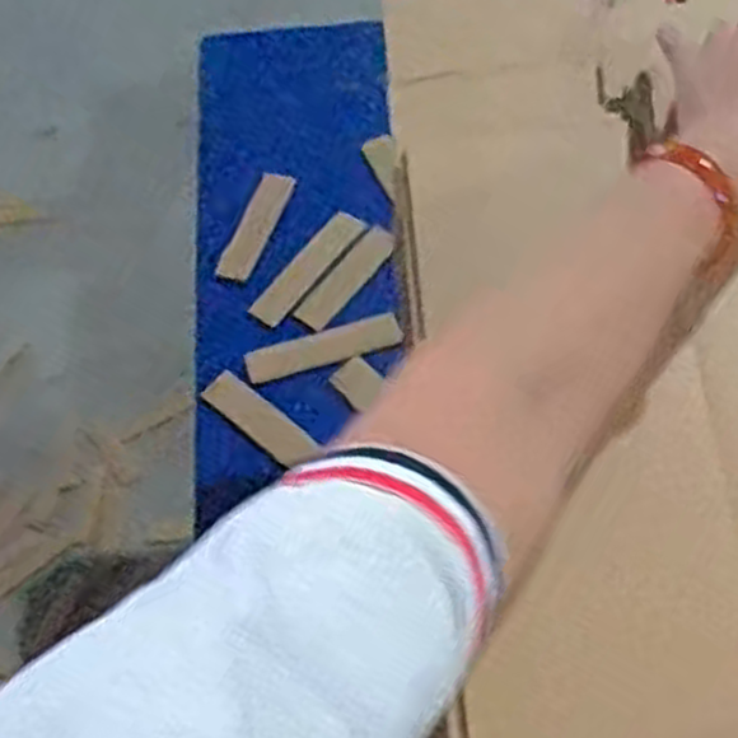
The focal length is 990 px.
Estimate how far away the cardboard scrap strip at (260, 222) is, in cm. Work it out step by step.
Opposite edges: (283, 174), (228, 282)
Actual size ≈ 13.6 cm
Size in the image = √((283 − 228)² + (282 − 174)²) = 121 px
Depth = focal length × actual size / size in the image = 990 × 13.6 / 121 = 111.3 cm
